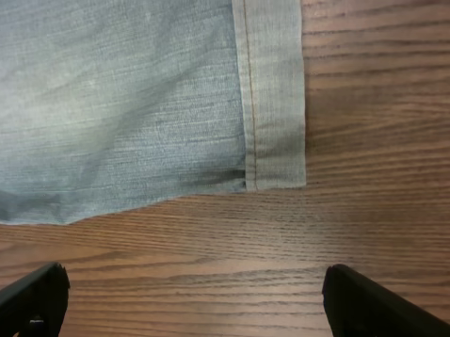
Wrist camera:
fingertips to the denim at 71,103, full move in tool frame pls
A. 9.1 centimetres to the left, 2.2 centimetres up, 14.8 centimetres forward
B. 9.1 centimetres to the right, 2.2 centimetres up, 14.8 centimetres forward
C. 9.1 centimetres to the right, 2.2 centimetres down, 14.8 centimetres forward
D. 9.1 centimetres to the left, 2.2 centimetres down, 14.8 centimetres forward
A.
